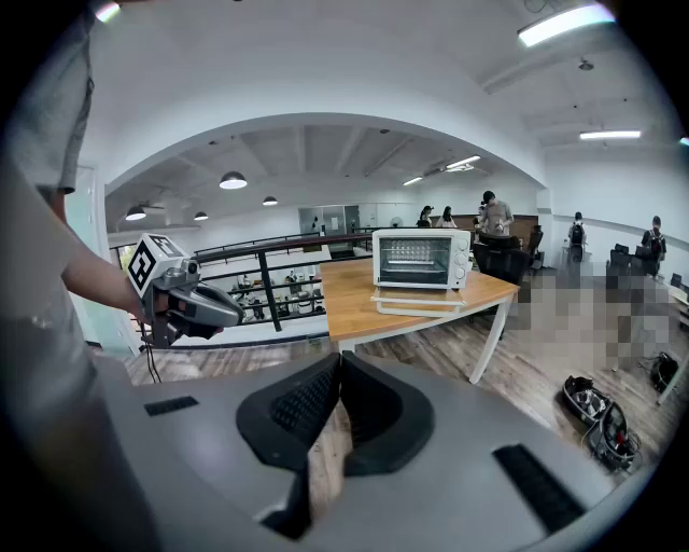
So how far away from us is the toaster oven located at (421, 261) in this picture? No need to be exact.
Around 72 centimeters

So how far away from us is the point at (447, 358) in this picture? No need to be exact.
Around 115 centimeters

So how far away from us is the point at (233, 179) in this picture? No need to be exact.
Around 234 centimeters

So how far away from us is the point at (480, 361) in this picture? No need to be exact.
Around 82 centimeters

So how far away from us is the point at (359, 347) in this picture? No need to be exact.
Around 143 centimeters

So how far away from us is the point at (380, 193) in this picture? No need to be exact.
Around 563 centimeters

